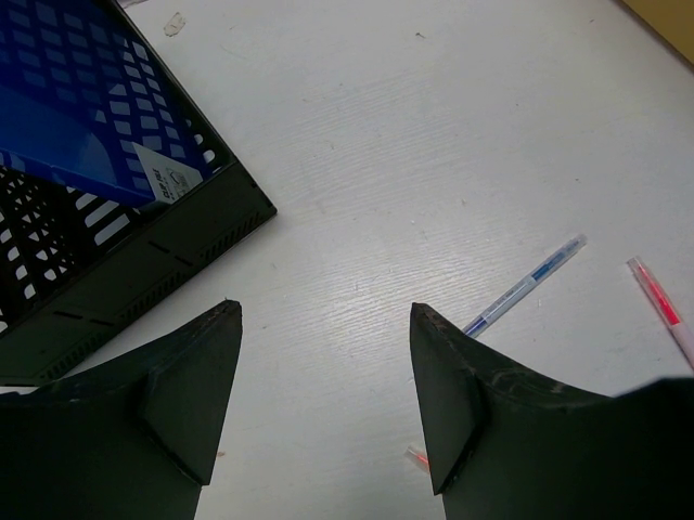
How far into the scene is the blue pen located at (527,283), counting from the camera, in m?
Close to 0.322 meters.
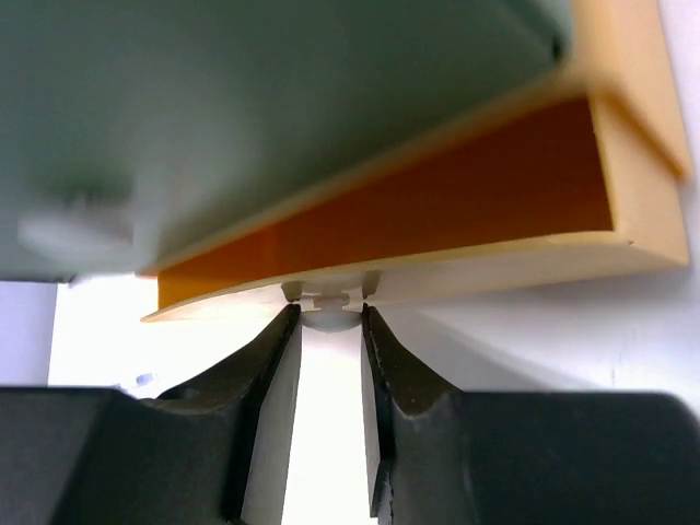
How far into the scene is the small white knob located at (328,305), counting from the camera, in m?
Close to 0.143 meters.
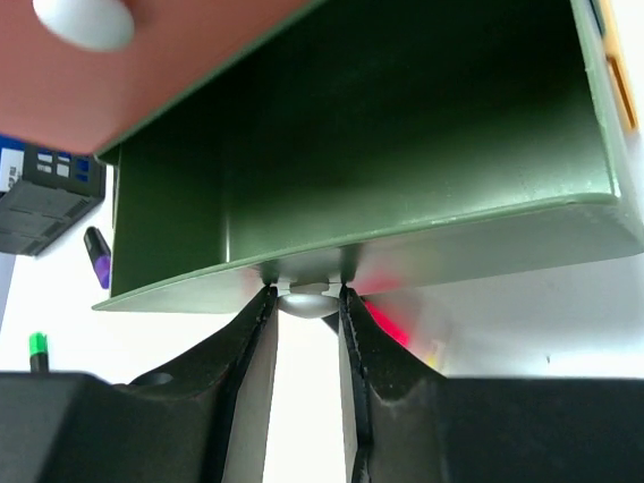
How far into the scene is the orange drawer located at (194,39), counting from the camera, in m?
Close to 0.125 meters.
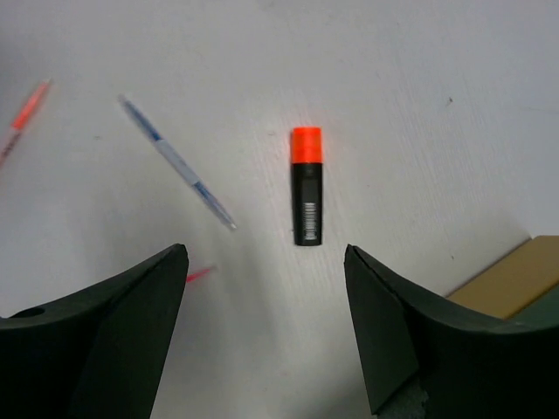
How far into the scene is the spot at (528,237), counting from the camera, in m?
Close to 0.334 meters.
